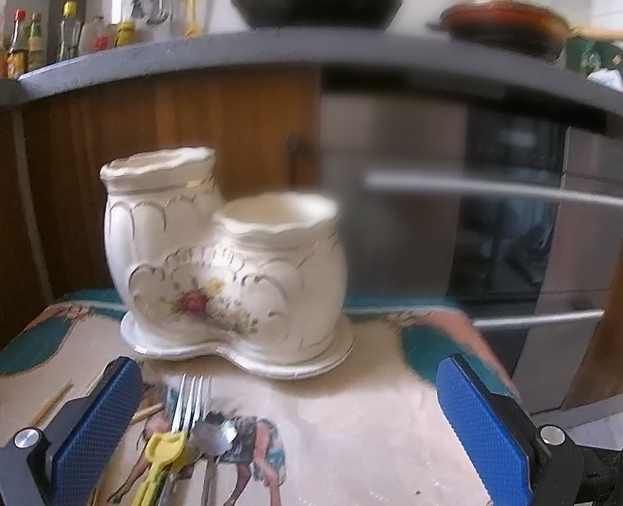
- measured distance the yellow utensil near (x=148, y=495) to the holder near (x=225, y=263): 14.2 cm
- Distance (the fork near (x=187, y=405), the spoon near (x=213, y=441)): 3.4 cm
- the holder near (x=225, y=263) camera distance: 21.6 cm
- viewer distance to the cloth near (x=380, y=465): 17.9 cm
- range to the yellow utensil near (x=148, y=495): 14.5 cm
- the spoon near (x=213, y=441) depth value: 19.5 cm
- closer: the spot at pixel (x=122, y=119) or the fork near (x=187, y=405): the fork near (x=187, y=405)
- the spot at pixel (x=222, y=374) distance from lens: 25.3 cm
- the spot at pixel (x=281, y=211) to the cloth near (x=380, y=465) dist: 18.3 cm
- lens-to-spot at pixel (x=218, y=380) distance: 24.7 cm
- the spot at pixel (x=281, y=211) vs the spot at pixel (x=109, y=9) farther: the spot at pixel (x=109, y=9)
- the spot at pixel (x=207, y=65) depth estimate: 39.3 cm
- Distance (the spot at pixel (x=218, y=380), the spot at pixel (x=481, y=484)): 18.9 cm
